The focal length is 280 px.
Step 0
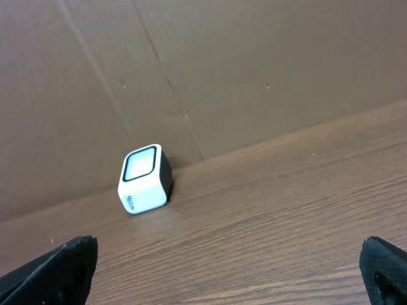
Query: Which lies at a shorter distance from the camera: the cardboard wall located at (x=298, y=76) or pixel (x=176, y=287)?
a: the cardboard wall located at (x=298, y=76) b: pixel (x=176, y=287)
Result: b
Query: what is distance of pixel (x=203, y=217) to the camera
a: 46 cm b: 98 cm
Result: a
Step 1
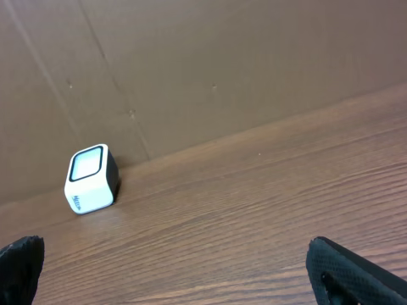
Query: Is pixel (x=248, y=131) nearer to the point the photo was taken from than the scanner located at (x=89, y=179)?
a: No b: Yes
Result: a
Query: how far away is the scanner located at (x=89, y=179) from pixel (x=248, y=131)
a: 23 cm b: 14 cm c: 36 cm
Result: c
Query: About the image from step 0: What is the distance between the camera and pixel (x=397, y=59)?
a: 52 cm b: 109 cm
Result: a
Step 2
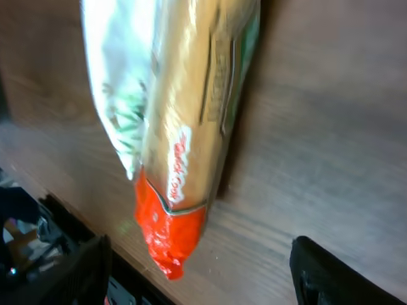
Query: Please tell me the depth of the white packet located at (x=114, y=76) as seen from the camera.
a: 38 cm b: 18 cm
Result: b
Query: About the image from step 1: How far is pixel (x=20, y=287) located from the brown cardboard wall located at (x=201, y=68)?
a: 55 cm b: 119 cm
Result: a
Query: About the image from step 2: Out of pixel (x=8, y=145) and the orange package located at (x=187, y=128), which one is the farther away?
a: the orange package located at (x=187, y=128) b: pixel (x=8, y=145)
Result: b
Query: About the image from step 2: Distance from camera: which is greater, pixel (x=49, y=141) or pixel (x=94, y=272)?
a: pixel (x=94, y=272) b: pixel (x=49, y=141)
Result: b
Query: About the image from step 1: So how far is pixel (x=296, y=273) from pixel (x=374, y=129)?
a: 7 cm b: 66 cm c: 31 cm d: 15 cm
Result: c
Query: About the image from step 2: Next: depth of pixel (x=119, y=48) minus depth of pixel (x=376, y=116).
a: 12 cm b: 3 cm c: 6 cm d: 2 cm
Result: b
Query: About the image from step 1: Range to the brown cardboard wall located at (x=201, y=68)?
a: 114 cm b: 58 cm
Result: b
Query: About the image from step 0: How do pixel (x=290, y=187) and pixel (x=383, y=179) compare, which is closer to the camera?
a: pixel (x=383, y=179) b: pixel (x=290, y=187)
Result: a
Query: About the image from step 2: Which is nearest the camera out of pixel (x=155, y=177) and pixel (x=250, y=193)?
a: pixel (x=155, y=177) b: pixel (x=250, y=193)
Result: a
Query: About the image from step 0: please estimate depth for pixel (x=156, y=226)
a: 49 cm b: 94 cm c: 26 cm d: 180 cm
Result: a
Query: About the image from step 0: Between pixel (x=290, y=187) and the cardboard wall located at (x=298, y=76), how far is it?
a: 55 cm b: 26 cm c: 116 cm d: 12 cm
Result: b
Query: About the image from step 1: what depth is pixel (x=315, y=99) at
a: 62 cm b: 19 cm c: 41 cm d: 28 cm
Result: a
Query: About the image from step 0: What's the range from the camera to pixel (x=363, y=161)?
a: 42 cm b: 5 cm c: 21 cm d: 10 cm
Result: a
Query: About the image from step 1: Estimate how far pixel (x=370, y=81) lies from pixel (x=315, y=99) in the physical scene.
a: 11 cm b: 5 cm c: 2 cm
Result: a
